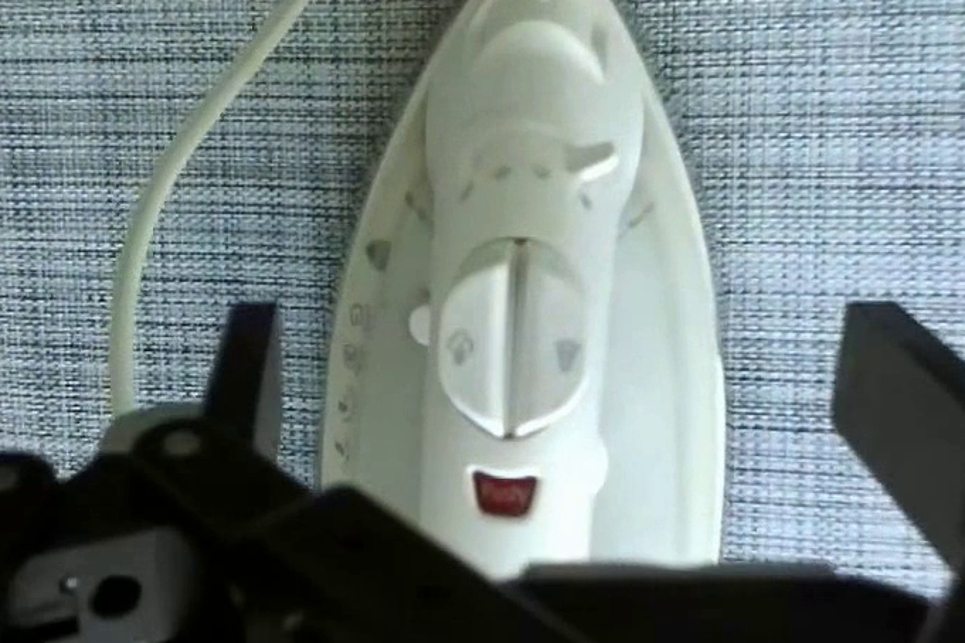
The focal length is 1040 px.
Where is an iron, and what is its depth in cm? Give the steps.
Position in the image: (658, 327)
Endpoints: (354, 235), (704, 235)
Span in pixels = 704 - 354 = 350 px
True span: about 9.0 cm
Depth = focal length * true span / span in pixels = 1040 * 9.0 / 350 = 26.7 cm
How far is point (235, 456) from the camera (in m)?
0.113
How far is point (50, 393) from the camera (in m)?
0.341
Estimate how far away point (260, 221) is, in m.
0.319
